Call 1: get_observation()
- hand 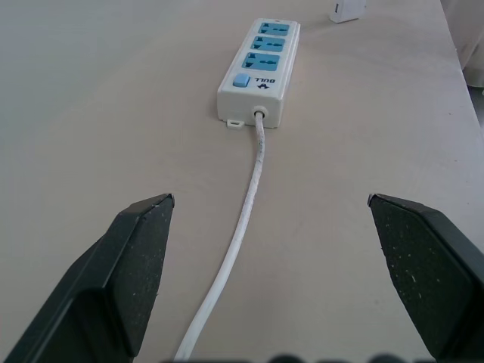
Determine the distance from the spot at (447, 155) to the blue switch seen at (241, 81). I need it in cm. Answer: 18.4
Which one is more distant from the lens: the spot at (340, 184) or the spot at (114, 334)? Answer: spot at (340, 184)
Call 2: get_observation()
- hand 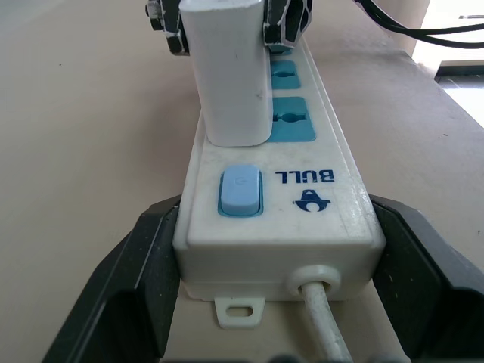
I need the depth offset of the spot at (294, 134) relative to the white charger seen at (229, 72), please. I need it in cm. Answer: 2.4
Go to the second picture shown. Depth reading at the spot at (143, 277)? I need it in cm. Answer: 6.2
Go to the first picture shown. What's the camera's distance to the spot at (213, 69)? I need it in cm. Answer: 33.9
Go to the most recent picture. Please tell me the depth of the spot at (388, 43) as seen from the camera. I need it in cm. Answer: 25.5
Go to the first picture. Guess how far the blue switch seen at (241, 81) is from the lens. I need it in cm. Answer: 24.8
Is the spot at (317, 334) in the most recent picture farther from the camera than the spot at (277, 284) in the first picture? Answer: no
